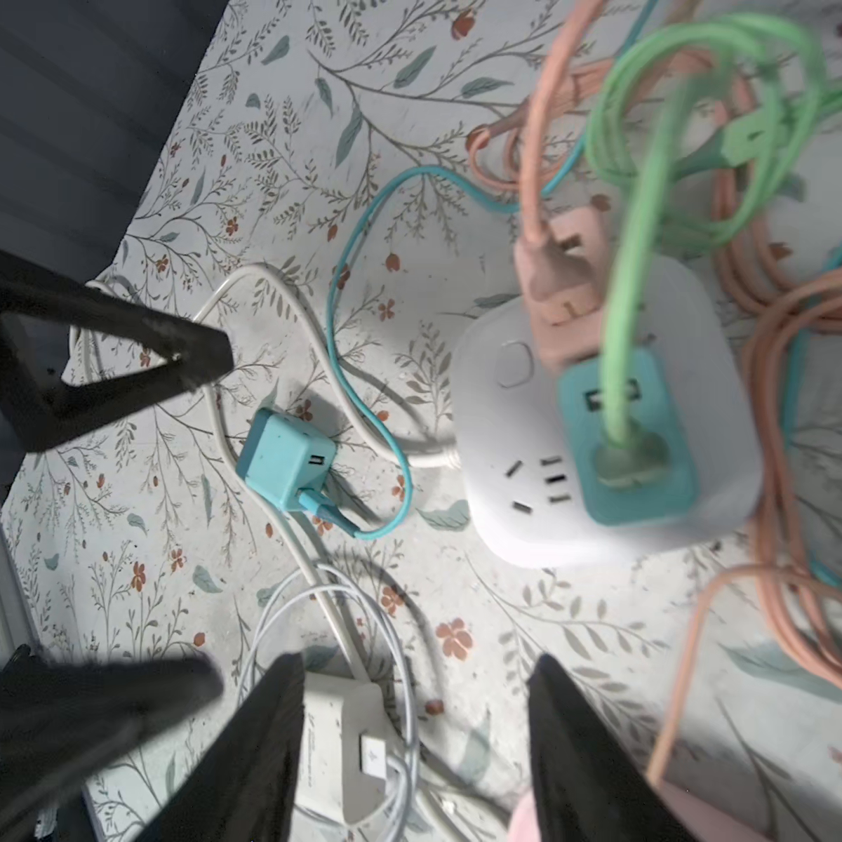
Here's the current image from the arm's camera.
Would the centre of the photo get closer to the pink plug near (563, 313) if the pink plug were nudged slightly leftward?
Yes.
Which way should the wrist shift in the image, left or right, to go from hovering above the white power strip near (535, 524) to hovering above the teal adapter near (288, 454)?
Left.
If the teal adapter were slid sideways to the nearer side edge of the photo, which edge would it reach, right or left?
Left.
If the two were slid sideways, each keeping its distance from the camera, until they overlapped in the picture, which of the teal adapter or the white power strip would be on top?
The white power strip.
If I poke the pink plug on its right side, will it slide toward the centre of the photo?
Yes.
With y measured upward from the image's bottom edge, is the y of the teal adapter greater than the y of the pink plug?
No.
